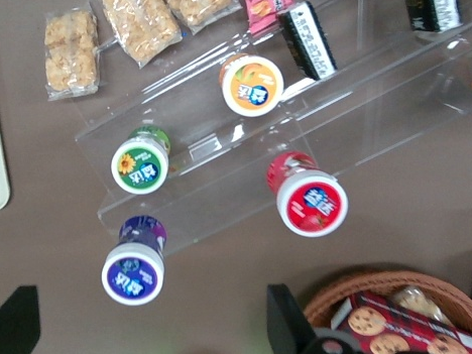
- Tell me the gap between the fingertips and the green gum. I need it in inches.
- ~9.1 inches.
